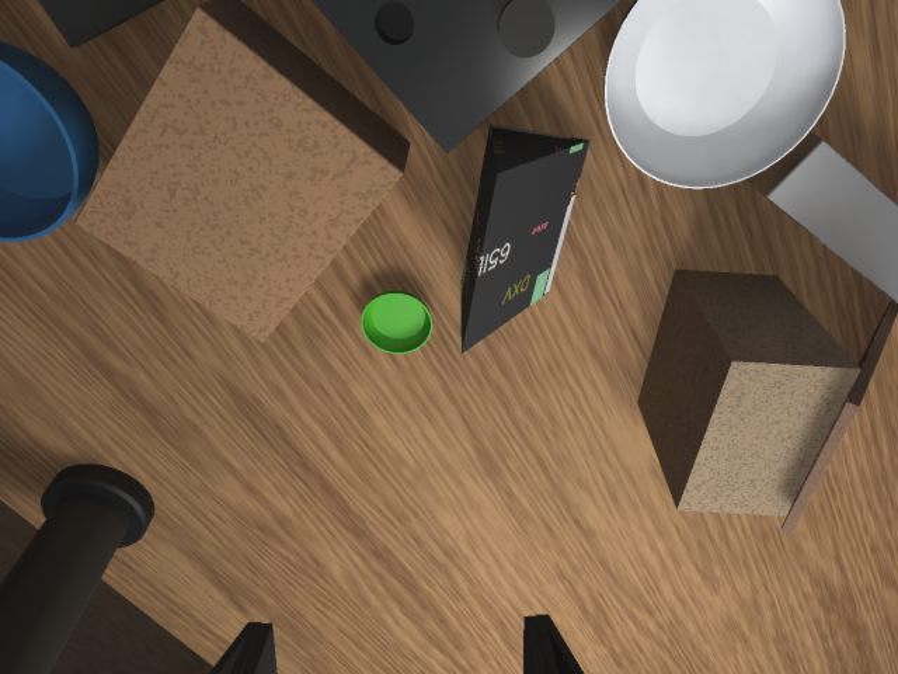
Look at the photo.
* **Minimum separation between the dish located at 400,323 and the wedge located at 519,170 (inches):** 1.1
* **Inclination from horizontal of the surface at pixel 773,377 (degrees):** 0
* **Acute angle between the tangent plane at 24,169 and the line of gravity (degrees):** 90
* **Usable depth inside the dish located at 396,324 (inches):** 0.4
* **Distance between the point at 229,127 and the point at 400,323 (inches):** 7.2
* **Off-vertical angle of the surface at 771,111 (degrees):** 58
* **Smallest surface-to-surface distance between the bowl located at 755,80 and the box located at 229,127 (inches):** 4.5
